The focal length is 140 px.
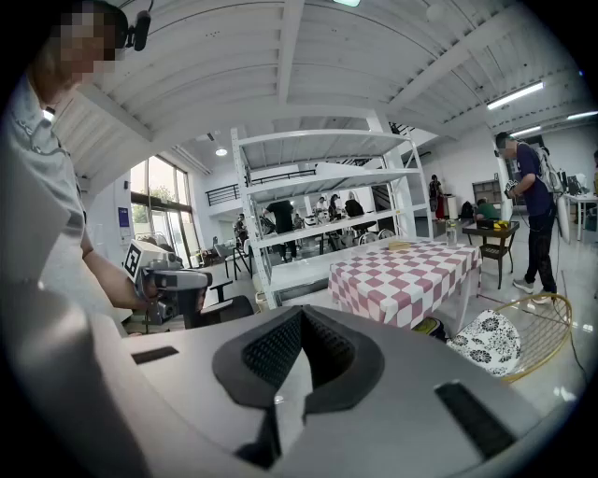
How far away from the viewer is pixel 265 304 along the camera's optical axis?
1371 mm

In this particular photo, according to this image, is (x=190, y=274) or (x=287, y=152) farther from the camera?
(x=287, y=152)

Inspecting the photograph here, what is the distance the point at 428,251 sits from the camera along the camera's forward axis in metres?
0.723

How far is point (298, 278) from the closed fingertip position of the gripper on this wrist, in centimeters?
107.8

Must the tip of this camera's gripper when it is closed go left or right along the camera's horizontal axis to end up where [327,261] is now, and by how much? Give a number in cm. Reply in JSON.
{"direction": "right", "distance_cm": 27.5}

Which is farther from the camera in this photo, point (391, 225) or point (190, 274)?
point (391, 225)

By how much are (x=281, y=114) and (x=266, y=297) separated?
7.312ft

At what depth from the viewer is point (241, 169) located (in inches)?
38.57

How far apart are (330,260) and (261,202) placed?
40.13 inches

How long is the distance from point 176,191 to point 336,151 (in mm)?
6368

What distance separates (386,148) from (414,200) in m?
4.364

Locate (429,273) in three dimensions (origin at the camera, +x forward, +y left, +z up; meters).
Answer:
(0.504, -0.580, -0.161)

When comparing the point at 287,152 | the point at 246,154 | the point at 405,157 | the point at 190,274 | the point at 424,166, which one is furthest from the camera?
the point at 405,157

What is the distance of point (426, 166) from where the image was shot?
3634mm

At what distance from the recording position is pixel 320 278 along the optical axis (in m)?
1.169

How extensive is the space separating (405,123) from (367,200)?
7.441 ft

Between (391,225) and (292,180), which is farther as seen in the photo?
(391,225)

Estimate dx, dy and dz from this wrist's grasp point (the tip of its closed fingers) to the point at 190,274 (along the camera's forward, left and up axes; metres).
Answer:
(0.083, 0.174, -0.007)

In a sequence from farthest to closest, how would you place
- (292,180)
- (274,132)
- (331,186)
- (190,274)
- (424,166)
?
(274,132) → (424,166) → (331,186) → (292,180) → (190,274)

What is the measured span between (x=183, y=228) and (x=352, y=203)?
6181mm

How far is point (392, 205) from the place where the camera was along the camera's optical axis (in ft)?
6.336

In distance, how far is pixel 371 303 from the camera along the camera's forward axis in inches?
20.14

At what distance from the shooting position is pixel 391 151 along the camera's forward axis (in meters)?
1.699

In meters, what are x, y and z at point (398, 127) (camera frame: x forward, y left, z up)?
(3.429, -3.211, 3.682)

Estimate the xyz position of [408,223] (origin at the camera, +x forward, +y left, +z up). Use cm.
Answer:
(181.0, -159.3, 21.2)

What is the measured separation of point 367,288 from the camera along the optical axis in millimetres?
566

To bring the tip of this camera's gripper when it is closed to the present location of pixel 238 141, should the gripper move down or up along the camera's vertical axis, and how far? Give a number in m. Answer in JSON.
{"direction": "up", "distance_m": 0.828}
